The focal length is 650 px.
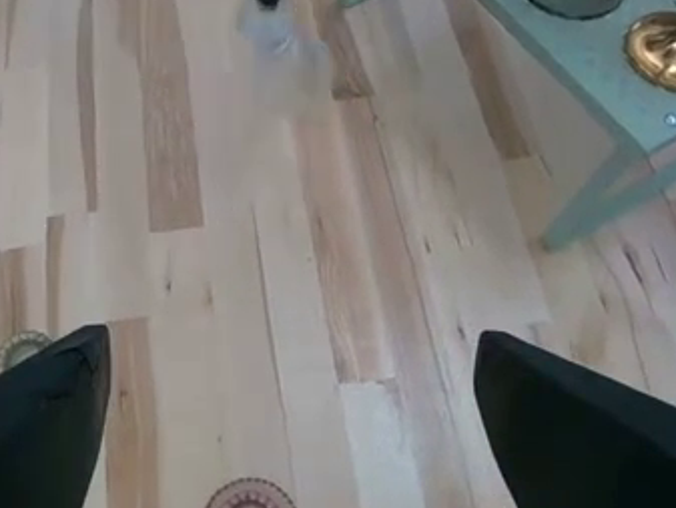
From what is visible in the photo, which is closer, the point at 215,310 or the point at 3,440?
the point at 3,440

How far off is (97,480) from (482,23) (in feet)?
1.805

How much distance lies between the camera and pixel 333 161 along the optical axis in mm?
582

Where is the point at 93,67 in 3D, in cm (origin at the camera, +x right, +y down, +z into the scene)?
(-23.7, -18.2, 60.0)

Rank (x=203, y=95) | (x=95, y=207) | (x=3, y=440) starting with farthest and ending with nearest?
(x=203, y=95) → (x=95, y=207) → (x=3, y=440)

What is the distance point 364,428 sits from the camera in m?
0.486

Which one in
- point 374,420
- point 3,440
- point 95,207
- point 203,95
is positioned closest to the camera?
point 3,440

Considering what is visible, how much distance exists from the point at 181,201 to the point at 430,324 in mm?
229

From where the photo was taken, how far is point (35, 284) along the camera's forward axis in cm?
50.0

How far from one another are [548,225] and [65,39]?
1.577ft

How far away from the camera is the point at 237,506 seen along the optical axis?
0.449 meters

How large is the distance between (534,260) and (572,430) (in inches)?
19.44

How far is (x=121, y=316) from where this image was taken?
49.8 centimetres

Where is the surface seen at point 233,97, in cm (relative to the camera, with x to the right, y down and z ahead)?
(-9.8, -14.7, 60.1)

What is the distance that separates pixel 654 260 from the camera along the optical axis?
1.887ft

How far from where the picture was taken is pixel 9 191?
1.747 ft

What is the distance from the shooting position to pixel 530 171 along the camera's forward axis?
60.0 cm

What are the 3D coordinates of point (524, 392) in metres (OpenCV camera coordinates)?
(0.025, 0.019, 0.096)

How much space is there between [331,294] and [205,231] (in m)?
0.117

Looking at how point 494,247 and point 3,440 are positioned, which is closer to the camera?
point 3,440

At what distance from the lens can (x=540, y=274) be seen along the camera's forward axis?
21.94 inches

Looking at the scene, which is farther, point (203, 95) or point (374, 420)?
point (203, 95)

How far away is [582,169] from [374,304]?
0.230 metres
